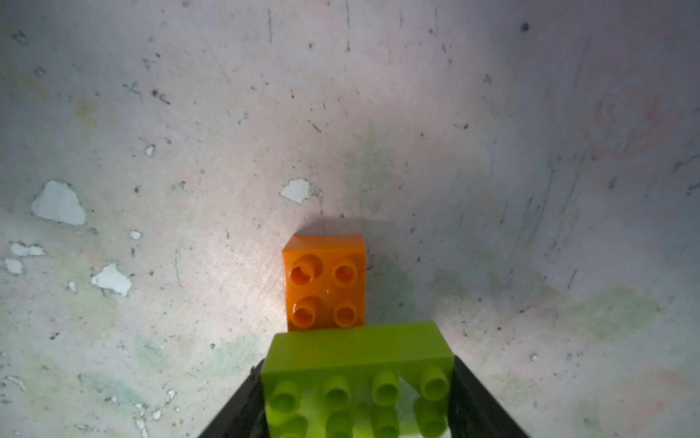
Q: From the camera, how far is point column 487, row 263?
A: The range from the camera to point column 487, row 263 is 116 mm.
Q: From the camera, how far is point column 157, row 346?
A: The range from the camera to point column 157, row 346 is 121 mm.
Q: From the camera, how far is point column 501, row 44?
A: The range from the camera to point column 501, row 44 is 95 mm.
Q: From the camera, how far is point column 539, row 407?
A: The range from the camera to point column 539, row 407 is 138 mm.
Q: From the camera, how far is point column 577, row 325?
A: The range from the camera to point column 577, row 325 is 126 mm.
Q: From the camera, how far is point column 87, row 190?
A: The range from the camera to point column 87, row 190 is 103 mm.
